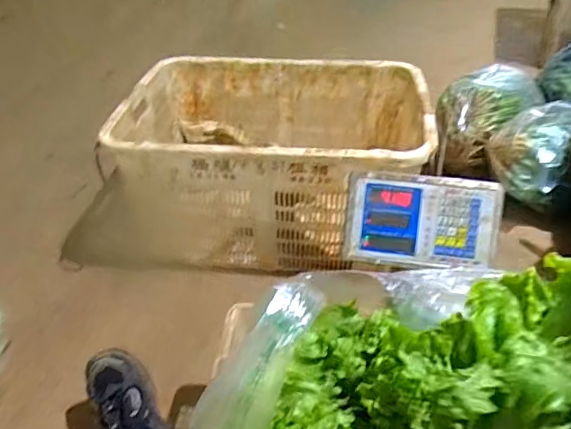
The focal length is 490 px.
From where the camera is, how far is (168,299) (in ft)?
3.700

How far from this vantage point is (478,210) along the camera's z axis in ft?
2.534

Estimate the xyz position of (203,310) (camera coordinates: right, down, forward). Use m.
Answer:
(-0.180, 0.208, 1.071)

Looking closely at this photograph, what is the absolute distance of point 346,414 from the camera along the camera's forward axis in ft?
1.949

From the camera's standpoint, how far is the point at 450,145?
1.396 meters

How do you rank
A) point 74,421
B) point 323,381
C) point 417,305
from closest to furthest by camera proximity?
1. point 417,305
2. point 323,381
3. point 74,421

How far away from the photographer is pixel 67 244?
125.8cm

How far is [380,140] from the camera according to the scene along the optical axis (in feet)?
4.451

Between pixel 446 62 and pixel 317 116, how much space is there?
1.405 meters

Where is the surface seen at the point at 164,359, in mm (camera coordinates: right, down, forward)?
(-243, 291, 986)

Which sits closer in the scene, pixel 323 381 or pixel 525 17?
pixel 323 381

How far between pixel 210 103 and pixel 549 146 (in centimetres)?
87.9

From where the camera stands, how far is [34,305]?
1.085 meters

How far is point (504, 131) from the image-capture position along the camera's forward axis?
51.44 inches

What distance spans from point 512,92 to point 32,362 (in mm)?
1328

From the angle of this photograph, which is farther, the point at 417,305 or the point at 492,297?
the point at 417,305

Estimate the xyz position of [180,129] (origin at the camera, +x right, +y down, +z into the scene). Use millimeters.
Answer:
(-291, -236, 1360)

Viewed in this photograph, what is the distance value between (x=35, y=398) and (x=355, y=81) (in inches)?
40.22

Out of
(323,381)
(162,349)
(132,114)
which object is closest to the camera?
(323,381)

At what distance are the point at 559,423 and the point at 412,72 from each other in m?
1.053

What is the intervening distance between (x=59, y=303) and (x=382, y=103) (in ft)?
3.056

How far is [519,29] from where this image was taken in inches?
91.29

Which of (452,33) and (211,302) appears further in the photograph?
(452,33)
